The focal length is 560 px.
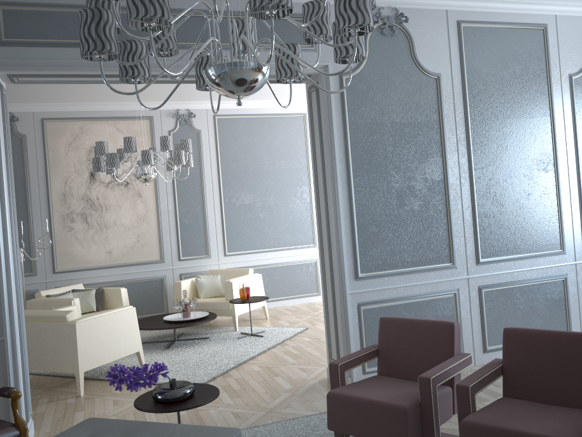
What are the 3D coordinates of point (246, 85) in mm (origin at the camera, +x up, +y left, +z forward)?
(441, 149, 1869)

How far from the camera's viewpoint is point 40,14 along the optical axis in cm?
329

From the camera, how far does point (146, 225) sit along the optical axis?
23.0 ft

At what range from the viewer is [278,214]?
7568 millimetres

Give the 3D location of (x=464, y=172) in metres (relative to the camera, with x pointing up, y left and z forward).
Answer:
(0.34, -1.30, 4.22)

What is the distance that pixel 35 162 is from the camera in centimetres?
661

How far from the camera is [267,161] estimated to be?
296 inches

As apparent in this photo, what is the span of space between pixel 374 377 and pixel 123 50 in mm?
2033

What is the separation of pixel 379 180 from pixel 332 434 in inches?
68.7

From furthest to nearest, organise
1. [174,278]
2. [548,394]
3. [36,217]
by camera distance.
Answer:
[174,278] → [36,217] → [548,394]

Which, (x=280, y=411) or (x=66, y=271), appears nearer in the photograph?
(x=280, y=411)

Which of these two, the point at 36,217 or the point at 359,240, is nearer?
the point at 359,240

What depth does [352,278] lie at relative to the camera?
3913mm

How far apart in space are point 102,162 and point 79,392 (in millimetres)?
2264

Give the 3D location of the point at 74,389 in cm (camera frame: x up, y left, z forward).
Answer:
(-134, 169, 442)

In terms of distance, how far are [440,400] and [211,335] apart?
3.66 m

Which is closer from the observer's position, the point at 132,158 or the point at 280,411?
the point at 280,411

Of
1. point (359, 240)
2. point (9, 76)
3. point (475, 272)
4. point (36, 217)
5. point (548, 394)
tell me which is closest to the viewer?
point (548, 394)

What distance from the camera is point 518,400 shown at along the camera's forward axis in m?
2.53

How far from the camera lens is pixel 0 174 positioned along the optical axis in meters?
3.22

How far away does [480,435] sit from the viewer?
2225 mm

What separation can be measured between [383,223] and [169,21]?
2.72 m

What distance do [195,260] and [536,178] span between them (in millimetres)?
4267
